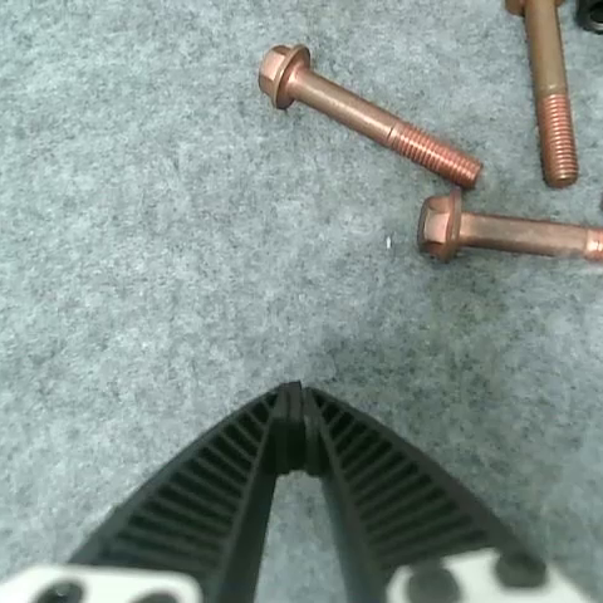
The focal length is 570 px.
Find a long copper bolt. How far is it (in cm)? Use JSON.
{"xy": [287, 81], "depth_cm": 17.5}
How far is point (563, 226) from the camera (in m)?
0.160
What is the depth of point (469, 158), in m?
0.171
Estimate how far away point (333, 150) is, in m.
0.182
